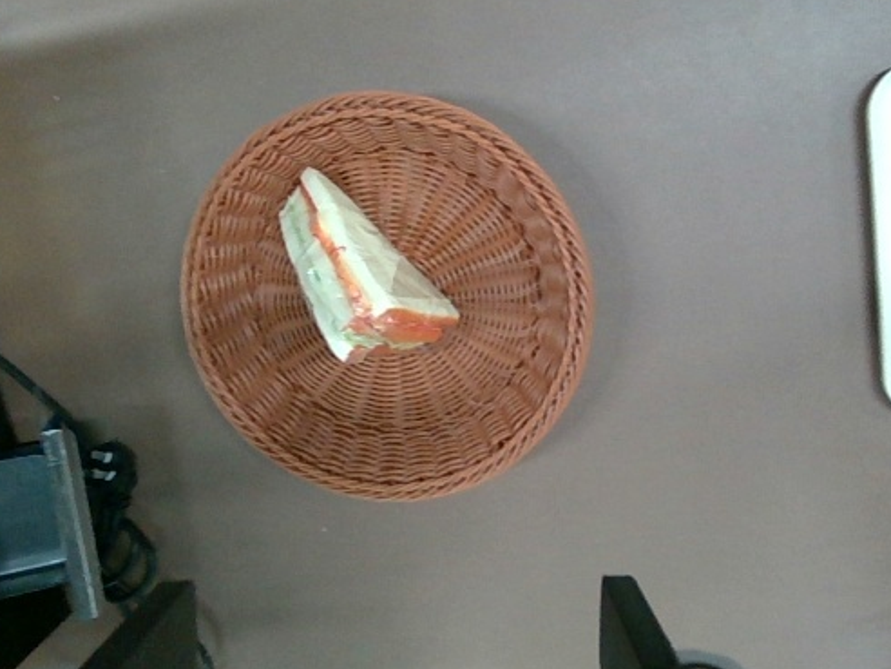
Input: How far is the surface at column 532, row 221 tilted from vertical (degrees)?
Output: ~32 degrees
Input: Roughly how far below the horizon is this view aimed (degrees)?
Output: ~74 degrees
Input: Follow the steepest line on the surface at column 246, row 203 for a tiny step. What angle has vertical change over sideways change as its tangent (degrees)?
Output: ~61 degrees
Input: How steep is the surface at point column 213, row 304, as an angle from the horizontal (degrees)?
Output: ~62 degrees
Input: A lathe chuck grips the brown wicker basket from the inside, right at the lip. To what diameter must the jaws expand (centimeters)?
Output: ~27.5 cm
